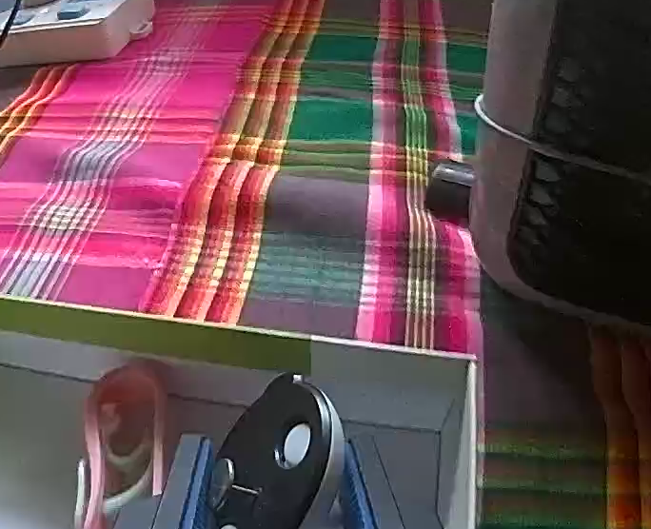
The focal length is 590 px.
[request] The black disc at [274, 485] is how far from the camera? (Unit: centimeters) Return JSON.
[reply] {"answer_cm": 10.4}
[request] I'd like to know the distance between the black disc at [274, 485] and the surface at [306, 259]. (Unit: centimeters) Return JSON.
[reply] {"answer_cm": 10.3}
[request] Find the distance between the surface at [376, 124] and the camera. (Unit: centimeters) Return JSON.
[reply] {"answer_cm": 25.9}
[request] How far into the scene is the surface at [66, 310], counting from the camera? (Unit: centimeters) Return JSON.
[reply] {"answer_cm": 13.7}
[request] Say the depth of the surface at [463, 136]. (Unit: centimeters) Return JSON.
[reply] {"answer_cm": 25.3}
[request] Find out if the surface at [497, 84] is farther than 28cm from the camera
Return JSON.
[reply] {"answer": false}
